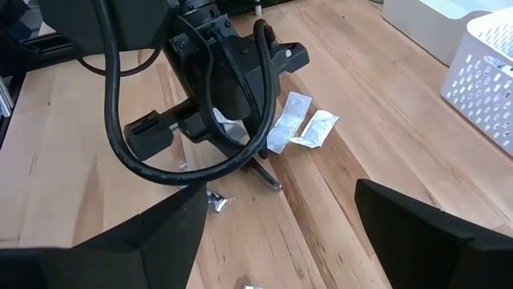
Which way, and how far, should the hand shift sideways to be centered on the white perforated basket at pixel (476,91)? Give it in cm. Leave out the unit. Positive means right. 21.2
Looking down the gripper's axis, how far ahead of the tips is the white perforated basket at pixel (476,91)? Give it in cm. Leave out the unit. 17.6
